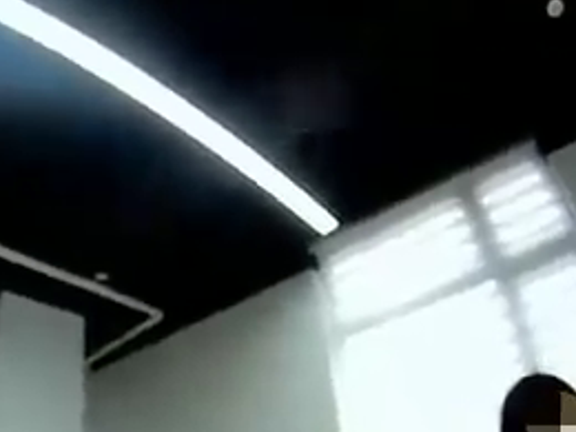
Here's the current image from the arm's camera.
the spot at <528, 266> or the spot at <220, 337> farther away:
the spot at <220, 337>
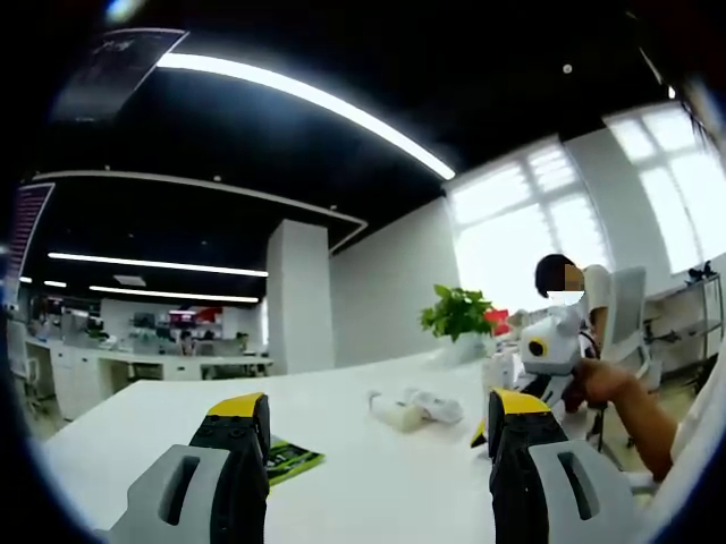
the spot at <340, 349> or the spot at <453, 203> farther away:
the spot at <340, 349>
